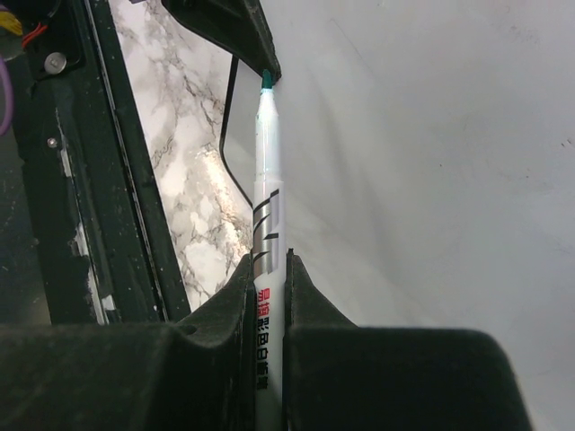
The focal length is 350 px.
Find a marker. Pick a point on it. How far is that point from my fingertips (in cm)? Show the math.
Where the fingertips would meet: pixel (275, 264), depth ≈ 14.9 cm
Marker: pixel (270, 250), depth ≈ 11.1 cm
Ahead = object depth − fingertip depth = 11.1 − 14.9 = -3.8 cm
Right of the fingertips ≈ 0.0 cm
Down from the fingertips ≈ -0.9 cm
Distance = √(ahead² + right² + down²) = √((-3.8)² + 0.0² + (-0.9)²) = 3.9 cm
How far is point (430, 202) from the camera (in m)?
0.16
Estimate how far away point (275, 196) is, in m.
0.12
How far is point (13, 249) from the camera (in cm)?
40.7
